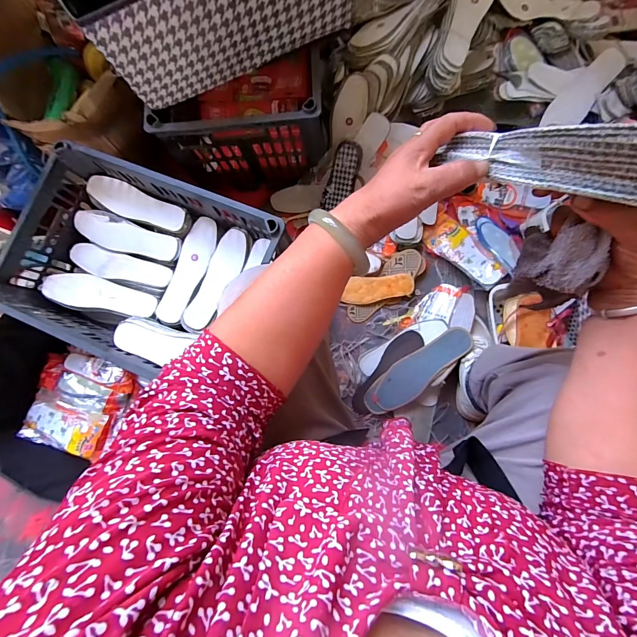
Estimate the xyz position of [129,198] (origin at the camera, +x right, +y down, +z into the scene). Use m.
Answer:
(-0.408, -0.259, 0.714)

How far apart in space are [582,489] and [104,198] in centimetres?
91.5

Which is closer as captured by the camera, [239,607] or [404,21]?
[239,607]

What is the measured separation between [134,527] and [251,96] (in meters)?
0.96

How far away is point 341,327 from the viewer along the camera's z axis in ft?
2.69

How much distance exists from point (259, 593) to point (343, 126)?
0.79 meters

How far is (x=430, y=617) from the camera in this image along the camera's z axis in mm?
177

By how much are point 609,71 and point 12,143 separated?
1257 mm

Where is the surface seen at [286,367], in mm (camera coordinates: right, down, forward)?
(-29, 44, 298)

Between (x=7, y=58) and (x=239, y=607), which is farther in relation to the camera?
(x=7, y=58)

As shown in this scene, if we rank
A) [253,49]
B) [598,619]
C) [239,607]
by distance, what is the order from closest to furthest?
[239,607] → [598,619] → [253,49]

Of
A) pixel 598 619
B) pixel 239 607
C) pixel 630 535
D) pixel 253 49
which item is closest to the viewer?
pixel 239 607

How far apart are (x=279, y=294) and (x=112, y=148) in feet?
2.35

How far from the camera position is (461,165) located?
244 mm

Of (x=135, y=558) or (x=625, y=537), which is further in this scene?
(x=625, y=537)

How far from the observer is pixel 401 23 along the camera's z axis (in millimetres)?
666

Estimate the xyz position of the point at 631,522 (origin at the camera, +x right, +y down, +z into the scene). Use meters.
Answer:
(0.240, 0.156, 0.253)

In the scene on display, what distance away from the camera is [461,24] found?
68.7 cm

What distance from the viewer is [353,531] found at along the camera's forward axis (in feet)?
0.65

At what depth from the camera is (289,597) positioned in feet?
0.56

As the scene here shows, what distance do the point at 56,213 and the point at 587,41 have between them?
120.2cm

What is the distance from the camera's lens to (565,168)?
0.720ft

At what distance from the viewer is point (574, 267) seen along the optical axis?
262 mm
